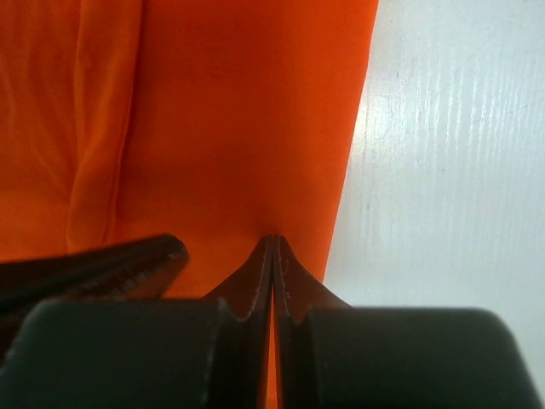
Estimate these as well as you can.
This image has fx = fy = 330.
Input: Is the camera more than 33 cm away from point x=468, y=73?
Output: no
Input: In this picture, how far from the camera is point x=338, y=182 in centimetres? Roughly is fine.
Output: 15
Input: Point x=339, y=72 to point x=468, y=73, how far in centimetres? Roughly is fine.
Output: 6
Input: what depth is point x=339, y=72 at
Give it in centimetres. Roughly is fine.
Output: 13
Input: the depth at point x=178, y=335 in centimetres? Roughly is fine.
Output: 3
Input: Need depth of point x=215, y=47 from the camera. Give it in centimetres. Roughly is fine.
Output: 13
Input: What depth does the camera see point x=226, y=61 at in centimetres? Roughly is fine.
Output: 13
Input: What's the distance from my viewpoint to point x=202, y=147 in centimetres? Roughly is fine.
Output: 14
